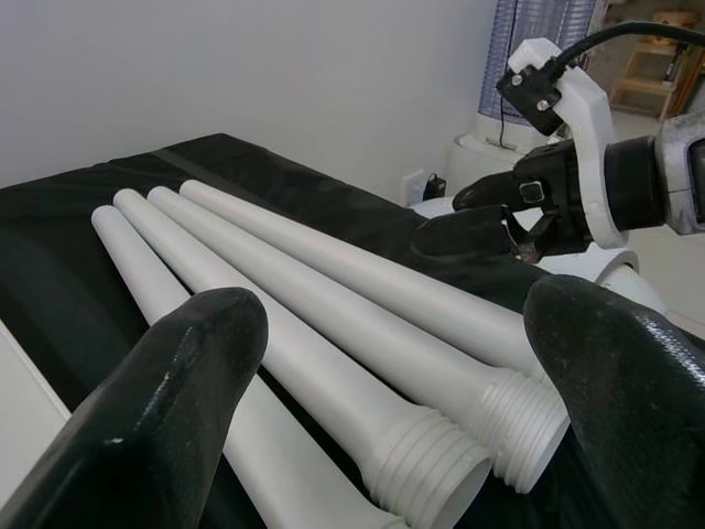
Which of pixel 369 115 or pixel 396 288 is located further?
pixel 369 115

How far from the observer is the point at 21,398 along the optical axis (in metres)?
0.215

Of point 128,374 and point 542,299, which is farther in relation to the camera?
point 542,299

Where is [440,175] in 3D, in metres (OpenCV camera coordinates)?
(0.201, -0.212, 1.093)

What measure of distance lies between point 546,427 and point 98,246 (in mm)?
350

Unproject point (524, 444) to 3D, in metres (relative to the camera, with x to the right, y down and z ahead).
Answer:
(0.069, 0.075, 0.185)

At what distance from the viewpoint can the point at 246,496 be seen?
182 millimetres

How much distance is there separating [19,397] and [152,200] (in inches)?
8.83

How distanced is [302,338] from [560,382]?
0.530 ft

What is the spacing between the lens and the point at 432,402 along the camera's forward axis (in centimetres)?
21.0

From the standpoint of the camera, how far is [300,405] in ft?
0.713

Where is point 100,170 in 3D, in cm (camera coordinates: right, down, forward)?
(-28.4, -10.3, 49.4)

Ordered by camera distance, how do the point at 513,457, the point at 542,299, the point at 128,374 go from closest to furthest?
the point at 128,374 → the point at 542,299 → the point at 513,457

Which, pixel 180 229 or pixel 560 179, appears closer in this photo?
pixel 560 179

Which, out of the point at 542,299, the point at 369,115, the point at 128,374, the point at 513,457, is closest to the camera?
the point at 128,374

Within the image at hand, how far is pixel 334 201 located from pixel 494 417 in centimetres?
30.3

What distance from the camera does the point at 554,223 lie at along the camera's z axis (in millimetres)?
239

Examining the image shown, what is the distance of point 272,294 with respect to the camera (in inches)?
11.63

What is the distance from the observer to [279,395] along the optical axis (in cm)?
22.6

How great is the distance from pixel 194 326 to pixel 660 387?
0.227ft

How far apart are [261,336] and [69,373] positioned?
0.206 metres

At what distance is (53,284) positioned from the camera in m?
0.316

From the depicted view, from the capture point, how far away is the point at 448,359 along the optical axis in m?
0.217
